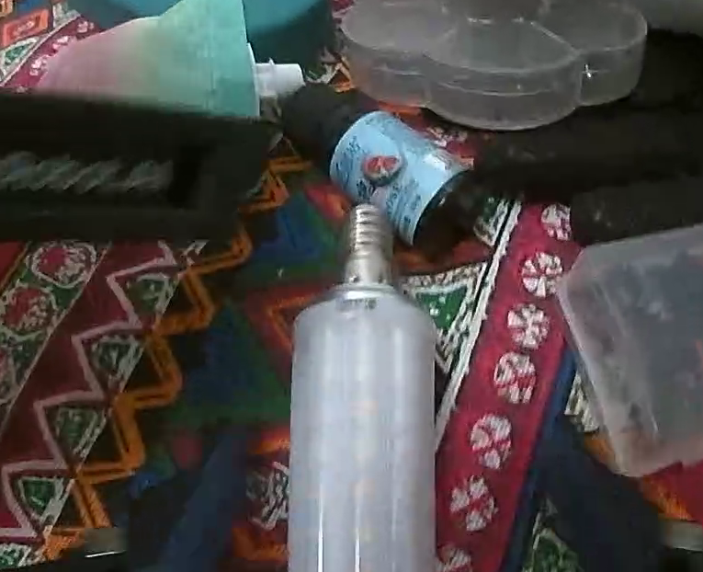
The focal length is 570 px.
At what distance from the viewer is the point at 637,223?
0.459 ft

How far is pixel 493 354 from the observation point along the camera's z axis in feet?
0.436

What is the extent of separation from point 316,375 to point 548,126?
103 millimetres

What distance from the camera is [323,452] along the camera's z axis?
10.7cm

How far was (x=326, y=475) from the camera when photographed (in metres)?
0.105

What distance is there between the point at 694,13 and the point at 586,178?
0.077 metres

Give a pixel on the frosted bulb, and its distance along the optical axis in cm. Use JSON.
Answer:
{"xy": [360, 470], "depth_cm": 10.4}

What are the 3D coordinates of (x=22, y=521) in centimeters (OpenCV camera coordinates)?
(-8.4, 5.9, 11.6)

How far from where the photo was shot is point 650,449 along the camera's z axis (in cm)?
11.1

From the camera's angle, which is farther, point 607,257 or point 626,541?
point 607,257

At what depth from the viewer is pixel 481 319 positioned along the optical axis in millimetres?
138

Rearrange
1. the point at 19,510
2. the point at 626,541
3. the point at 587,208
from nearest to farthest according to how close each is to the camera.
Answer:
1. the point at 626,541
2. the point at 19,510
3. the point at 587,208

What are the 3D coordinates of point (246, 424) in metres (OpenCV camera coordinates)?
(-0.025, 0.032, 0.128)

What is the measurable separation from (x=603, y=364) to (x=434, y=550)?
0.190 feet

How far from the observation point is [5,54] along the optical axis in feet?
0.752

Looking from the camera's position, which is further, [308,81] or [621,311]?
[308,81]

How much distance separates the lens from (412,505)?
103mm

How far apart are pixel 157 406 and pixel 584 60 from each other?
152 mm
